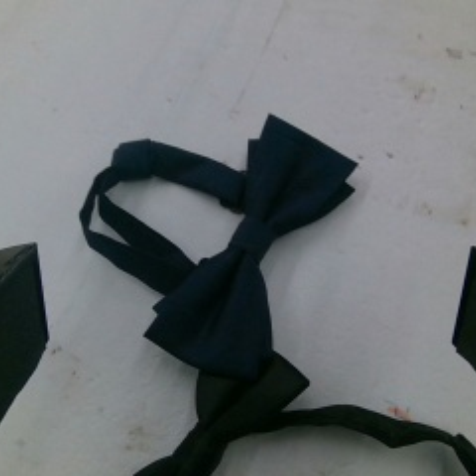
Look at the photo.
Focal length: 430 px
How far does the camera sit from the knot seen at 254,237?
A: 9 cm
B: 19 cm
B
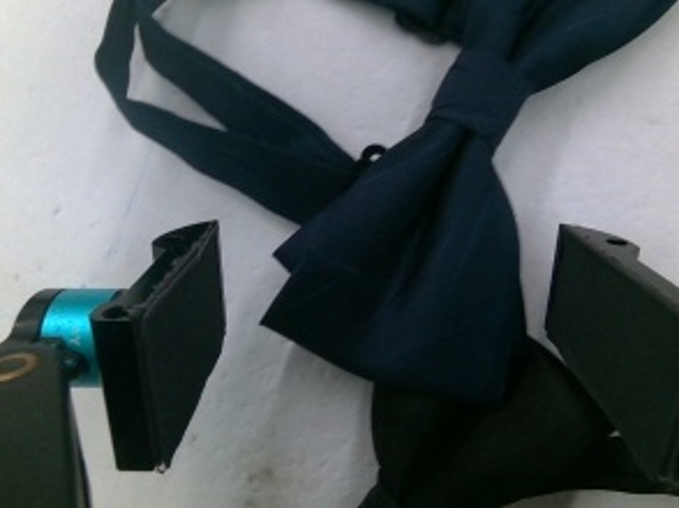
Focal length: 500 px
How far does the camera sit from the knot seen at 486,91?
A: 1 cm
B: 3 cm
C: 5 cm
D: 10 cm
D
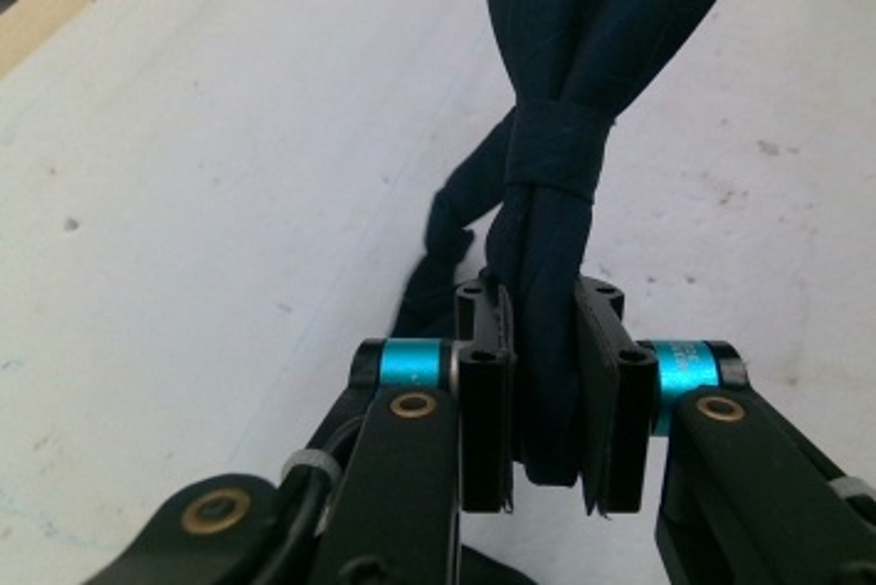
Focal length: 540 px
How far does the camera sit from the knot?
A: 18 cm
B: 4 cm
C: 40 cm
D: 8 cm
D
